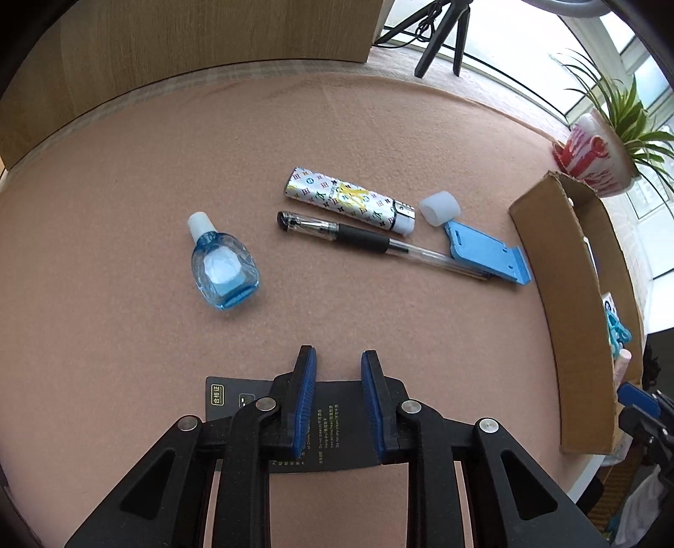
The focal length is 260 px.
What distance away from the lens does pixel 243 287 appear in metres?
0.117

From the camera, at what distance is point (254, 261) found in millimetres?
135

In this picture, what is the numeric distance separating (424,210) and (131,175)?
0.216 m

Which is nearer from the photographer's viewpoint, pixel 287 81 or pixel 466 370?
pixel 466 370

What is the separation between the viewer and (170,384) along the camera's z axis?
106 millimetres

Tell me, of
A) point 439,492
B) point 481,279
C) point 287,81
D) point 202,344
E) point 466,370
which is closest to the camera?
point 439,492

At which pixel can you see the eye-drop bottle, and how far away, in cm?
[223,269], 11.4 cm

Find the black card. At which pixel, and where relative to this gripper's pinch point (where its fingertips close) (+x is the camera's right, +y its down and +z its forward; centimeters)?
(337, 425), offset (0.0, 3.4, -1.4)

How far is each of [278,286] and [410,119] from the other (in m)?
0.207

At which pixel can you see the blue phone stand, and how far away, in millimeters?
[488, 253], 165 millimeters

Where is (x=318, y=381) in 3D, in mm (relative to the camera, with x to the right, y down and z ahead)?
(-10, 47, 125)

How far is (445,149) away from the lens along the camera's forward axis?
20.6 centimetres

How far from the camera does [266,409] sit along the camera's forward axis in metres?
0.075

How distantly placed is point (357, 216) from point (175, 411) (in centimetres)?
14.9

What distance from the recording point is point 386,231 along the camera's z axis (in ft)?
0.522

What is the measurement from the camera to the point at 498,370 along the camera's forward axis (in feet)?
0.492

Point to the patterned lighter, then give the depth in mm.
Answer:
(349, 200), 148 mm

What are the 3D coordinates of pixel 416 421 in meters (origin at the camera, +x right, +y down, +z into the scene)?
(0.025, 0.042, 0.071)

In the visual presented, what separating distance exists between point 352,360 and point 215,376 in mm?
71

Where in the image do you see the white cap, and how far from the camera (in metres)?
[440,208], 0.163 metres

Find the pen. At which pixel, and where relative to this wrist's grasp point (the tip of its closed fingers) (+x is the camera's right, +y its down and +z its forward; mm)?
(379,244), offset (24, -60, 17)

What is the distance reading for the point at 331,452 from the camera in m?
0.110

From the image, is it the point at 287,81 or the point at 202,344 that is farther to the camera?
the point at 287,81
